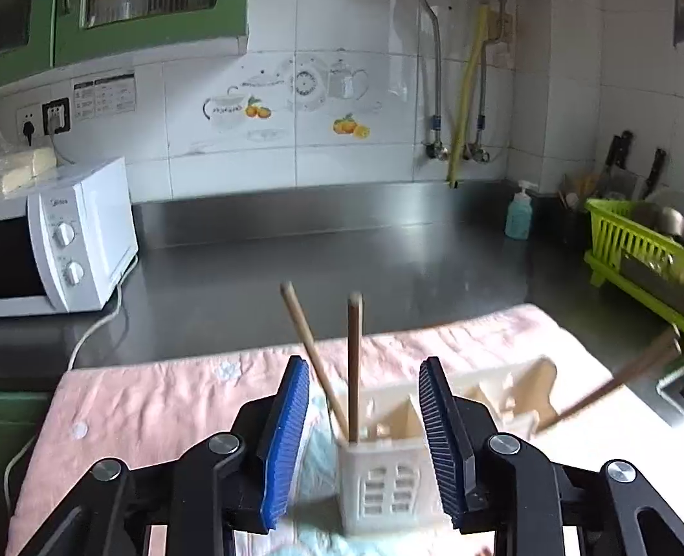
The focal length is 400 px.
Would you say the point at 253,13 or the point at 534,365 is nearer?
the point at 534,365

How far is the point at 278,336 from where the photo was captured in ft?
2.041

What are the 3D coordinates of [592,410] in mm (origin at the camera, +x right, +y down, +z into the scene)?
(321, 175, 423)

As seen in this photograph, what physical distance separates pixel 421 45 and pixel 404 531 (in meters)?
1.071

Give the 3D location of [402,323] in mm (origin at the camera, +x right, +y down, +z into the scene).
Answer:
(99, 75, 656)

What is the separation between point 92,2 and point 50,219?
16.38 inches

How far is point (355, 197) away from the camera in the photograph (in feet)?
3.493

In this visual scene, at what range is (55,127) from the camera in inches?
30.91

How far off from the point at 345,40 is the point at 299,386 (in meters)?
1.005

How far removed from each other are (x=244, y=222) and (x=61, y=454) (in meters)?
0.754

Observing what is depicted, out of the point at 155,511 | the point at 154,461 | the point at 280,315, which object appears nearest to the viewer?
the point at 155,511

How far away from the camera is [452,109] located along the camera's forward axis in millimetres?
1027

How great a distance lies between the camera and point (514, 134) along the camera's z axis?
107.7 cm

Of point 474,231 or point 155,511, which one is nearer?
point 155,511

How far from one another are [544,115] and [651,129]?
32.1 cm

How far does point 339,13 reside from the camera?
85.4cm

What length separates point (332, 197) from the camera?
3.441 feet

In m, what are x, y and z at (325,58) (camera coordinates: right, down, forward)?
(-0.047, -0.553, 0.903)

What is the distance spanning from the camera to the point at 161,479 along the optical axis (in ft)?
0.240

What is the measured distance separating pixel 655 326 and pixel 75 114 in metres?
1.411

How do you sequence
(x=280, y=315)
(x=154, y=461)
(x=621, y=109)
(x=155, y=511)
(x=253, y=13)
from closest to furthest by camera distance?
(x=155, y=511), (x=154, y=461), (x=280, y=315), (x=253, y=13), (x=621, y=109)

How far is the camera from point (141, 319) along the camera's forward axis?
65.8 centimetres

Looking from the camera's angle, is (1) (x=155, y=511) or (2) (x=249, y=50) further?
(2) (x=249, y=50)
